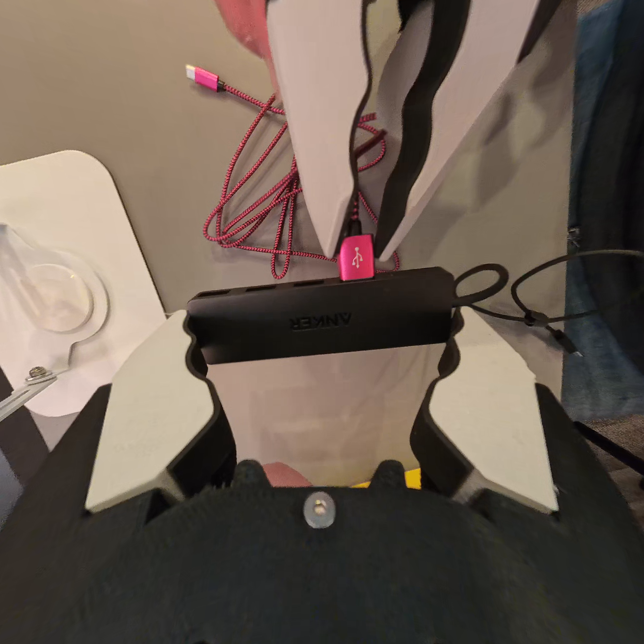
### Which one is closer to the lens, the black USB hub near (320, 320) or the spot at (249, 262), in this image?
the black USB hub near (320, 320)

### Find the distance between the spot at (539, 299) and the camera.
around 28.4 centimeters

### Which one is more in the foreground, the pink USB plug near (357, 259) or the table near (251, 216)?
the pink USB plug

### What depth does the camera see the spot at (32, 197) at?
around 23.3 centimeters

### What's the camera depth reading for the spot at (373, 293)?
around 10.7 centimeters

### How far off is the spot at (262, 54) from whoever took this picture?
around 9.1 centimeters

